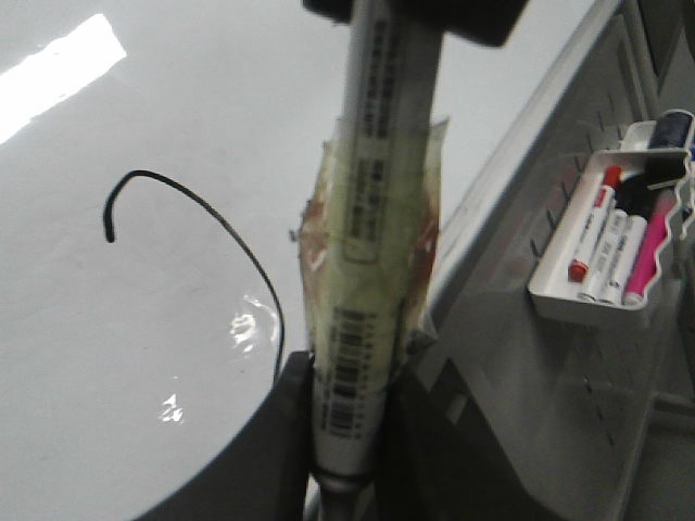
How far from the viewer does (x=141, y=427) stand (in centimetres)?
20.6

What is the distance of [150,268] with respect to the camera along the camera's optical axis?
0.23 m

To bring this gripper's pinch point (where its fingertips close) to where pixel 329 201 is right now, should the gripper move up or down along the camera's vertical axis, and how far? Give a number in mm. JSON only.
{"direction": "up", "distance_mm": 39}

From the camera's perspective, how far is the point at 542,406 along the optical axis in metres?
0.45

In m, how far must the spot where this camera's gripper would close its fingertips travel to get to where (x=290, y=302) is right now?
0.14

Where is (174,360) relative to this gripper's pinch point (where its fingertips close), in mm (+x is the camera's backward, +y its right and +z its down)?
(-104, -71, 17)

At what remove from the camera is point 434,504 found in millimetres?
64

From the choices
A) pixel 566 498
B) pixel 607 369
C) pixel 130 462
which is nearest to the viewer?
pixel 130 462

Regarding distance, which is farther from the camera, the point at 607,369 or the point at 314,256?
the point at 607,369

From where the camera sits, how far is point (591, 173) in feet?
1.73

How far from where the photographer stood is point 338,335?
0.293 ft

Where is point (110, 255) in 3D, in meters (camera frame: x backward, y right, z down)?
(-0.228, -0.101, 0.007)

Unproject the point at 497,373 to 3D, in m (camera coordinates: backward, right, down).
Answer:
(-0.394, 0.110, 0.099)

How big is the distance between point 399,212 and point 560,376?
0.45 meters

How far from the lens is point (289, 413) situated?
0.280 ft

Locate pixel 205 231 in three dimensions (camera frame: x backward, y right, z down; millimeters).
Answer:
(-248, -66, -3)

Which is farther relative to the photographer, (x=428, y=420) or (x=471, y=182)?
(x=471, y=182)

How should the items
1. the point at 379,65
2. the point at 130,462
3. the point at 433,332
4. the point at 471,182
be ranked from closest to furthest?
the point at 379,65 < the point at 433,332 < the point at 130,462 < the point at 471,182

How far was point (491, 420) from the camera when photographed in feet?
1.26

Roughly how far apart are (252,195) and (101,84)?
8.8 centimetres

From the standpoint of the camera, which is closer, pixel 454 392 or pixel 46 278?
pixel 46 278

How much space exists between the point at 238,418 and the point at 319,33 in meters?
0.23

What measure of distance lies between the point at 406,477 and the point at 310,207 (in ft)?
0.16

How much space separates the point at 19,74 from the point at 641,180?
1.611 ft

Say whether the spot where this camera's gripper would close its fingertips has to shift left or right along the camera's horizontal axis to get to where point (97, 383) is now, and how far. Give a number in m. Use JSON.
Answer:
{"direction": "left", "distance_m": 0.096}

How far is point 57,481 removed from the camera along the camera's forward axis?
18.9 centimetres

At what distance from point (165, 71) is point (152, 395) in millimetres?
160
